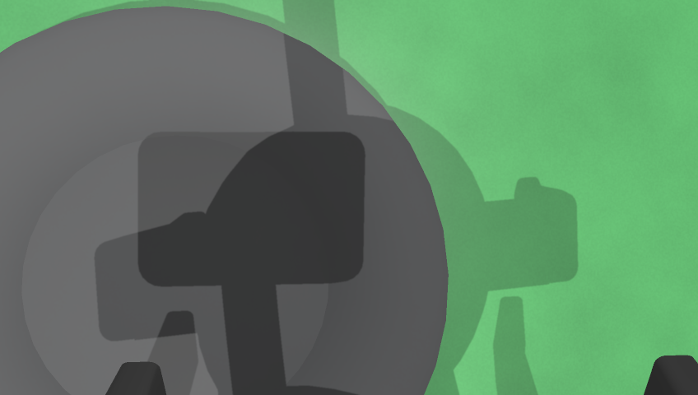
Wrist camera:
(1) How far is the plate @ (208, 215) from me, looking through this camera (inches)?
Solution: 6.6 in.
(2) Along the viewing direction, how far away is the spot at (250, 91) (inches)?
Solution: 6.4 in.
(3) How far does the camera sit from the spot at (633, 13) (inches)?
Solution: 7.6 in.
